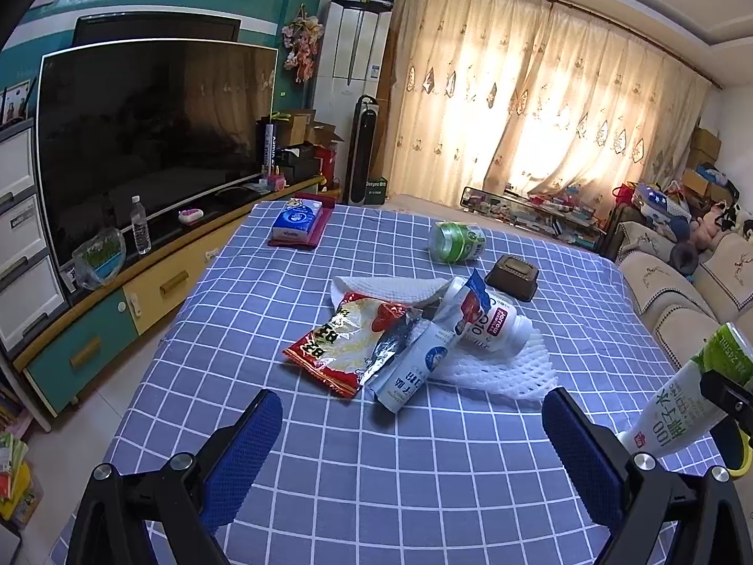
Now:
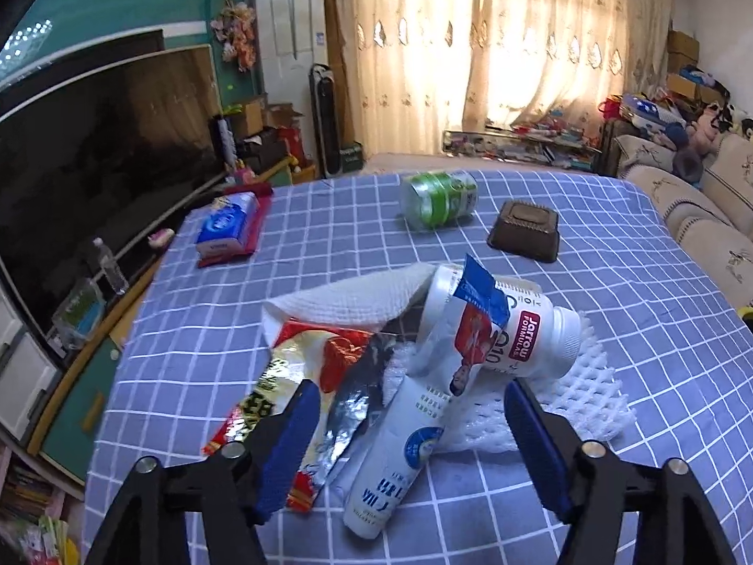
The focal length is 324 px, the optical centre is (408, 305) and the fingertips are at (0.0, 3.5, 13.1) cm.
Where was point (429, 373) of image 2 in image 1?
[445, 320]
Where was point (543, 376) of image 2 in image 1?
[504, 352]
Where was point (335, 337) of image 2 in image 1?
[386, 303]
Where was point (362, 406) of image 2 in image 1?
[392, 347]
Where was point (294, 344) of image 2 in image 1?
[355, 304]
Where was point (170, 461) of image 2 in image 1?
[244, 359]
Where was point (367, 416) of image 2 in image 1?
[394, 354]
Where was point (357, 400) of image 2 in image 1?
[391, 343]
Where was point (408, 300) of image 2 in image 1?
[433, 293]
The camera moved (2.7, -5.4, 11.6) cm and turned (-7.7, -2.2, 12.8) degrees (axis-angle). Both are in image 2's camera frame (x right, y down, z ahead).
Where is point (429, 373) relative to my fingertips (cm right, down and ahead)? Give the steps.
Match in image 1: (445, 320)
Lens distortion: small
Without the rotation = (445, 320) rotated by (7.7, 2.2, -12.8) degrees = (455, 267)
Parallax in y = 267 - 373 = -106 px
Pixels from centre = 267 - 305 = -38 px
Depth = (focal length * move down - pixels from centre * move ahead) / parallax = (324 * (-5.4) - (-38) * 11.6) / (-106) = (-1749.6 - (-440.8)) / (-106) = -1308.8 / (-106) = 12.3 cm
Right of the camera = (x - centre x) * depth / focal length = (429 - 408) * 12.3 / 324 = 0.8 cm
Down from the camera = (y - centre y) * depth / focal length = (373 - 305) * 12.3 / 324 = 2.6 cm
From the fingertips = (right, down, depth) - fingertips = (0.8, 2.6, 12.3) - (0.0, 3.5, 13.1) = (0.8, -0.9, -0.8) cm
If I closed now, would that point be between the fingertips? yes
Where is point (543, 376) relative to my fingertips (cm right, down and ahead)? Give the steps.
Match in image 1: (504, 352)
Lens distortion: small
Without the rotation = (504, 352) rotated by (7.7, 2.2, -12.8) degrees = (520, 285)
Parallax in y = 285 - 376 = -91 px
Pixels from centre = 285 - 305 = -20 px
Depth = (focal length * move down - pixels from centre * move ahead) / parallax = (324 * (-5.4) - (-20) * 11.6) / (-91) = (-1749.6 - (-232)) / (-91) = -1517.6 / (-91) = 16.7 cm
Right of the camera ~ 7.5 cm
Down from the camera ~ 4.0 cm
From the fingertips = (right, down, depth) - fingertips = (7.5, 4.0, 16.7) - (0.0, 3.5, 13.1) = (7.5, 0.5, 3.6) cm
If I closed now, would that point be between the fingertips? no
